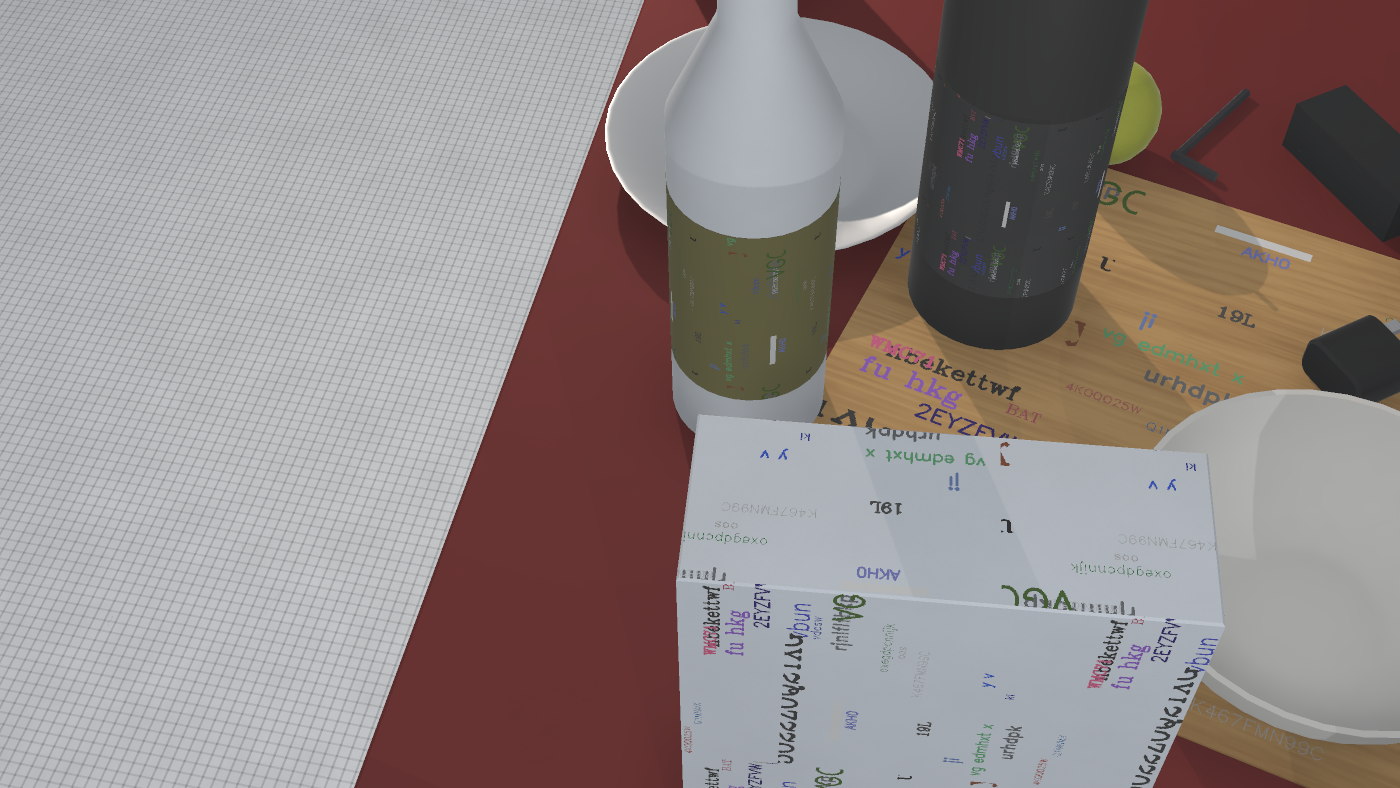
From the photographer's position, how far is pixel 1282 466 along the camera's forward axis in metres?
0.797

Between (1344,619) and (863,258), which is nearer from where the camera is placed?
(1344,619)

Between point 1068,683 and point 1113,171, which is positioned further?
point 1113,171

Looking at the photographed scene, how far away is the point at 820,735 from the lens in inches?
23.42

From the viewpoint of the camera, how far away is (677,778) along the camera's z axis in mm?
729

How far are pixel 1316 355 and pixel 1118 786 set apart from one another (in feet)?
1.090

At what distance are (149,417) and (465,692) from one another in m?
1.309

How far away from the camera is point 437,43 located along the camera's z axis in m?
2.352

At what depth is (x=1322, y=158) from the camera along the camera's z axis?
0.941 metres

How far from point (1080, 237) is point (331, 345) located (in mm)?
1339

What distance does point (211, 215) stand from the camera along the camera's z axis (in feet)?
7.052

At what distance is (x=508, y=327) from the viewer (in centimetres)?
203.0

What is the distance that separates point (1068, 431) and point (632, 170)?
27.6cm

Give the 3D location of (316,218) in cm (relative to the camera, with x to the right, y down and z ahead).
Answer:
(-48.2, -22.1, 214.5)

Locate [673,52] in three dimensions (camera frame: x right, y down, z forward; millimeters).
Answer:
(-15, -198, 990)

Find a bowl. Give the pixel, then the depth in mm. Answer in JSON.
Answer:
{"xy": [1306, 559], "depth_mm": 789}

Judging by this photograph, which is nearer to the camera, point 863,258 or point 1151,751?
point 1151,751

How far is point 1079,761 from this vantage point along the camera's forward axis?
1.936 feet
